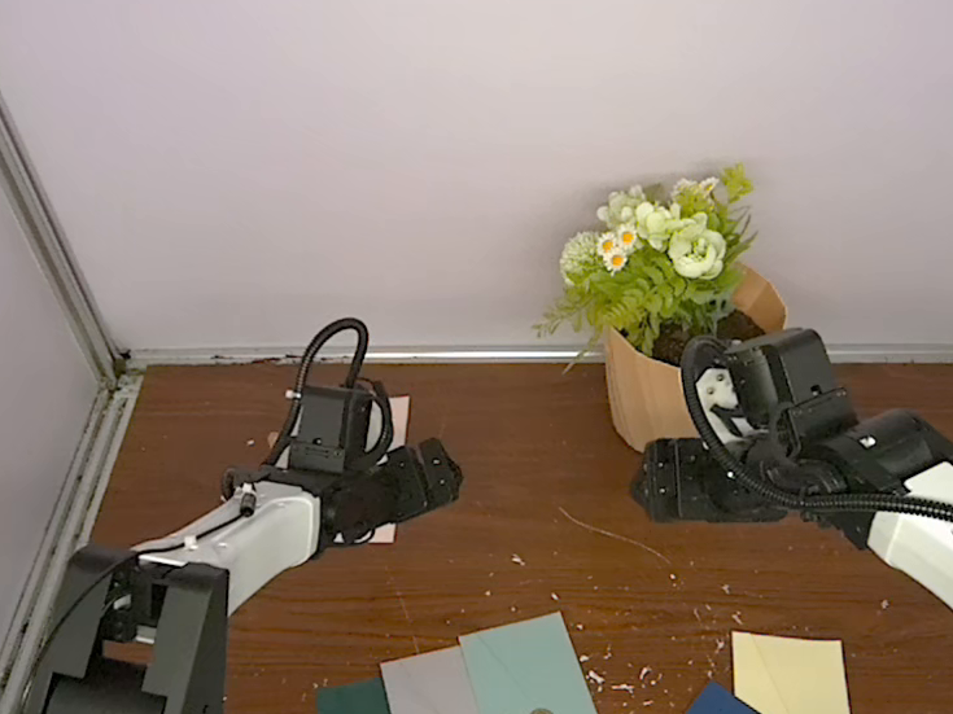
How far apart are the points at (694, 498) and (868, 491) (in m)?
0.188
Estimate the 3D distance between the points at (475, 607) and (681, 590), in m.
0.223
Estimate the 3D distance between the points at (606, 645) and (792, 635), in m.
0.196
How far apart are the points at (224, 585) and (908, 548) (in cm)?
40.0
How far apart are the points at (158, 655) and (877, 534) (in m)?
0.429
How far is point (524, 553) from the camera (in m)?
1.045
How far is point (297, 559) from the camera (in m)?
0.709
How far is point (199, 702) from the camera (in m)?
0.536
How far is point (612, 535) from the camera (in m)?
1.061
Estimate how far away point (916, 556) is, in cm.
55.1
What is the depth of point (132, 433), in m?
1.176
